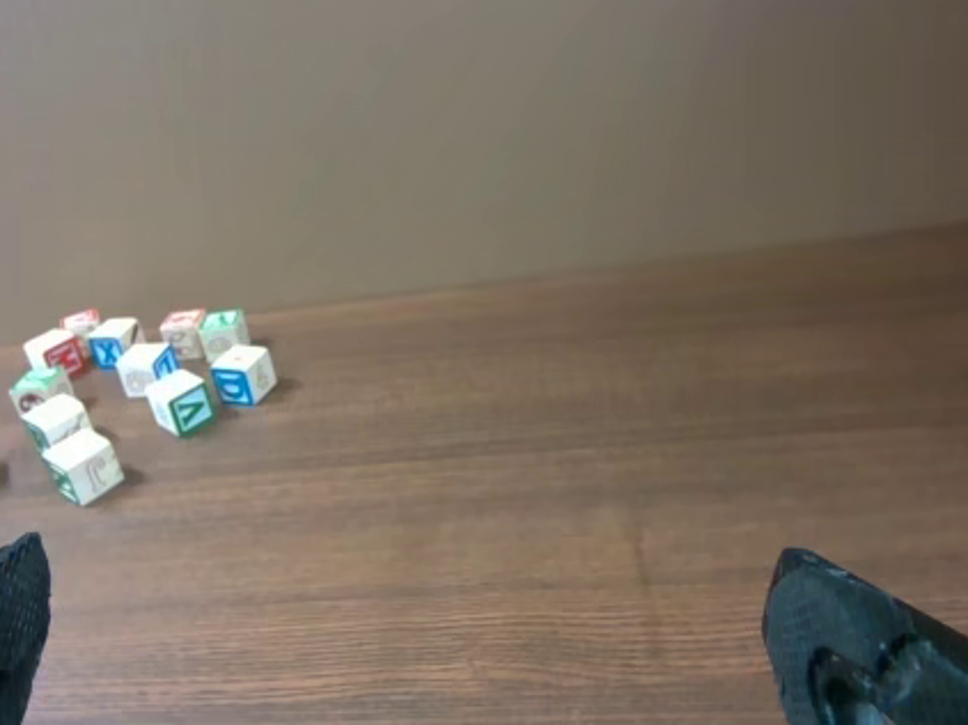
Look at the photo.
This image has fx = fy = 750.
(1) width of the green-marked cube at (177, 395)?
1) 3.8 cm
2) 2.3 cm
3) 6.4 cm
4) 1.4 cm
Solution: 1) 3.8 cm
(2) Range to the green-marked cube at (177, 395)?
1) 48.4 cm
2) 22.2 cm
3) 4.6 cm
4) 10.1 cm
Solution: 1) 48.4 cm
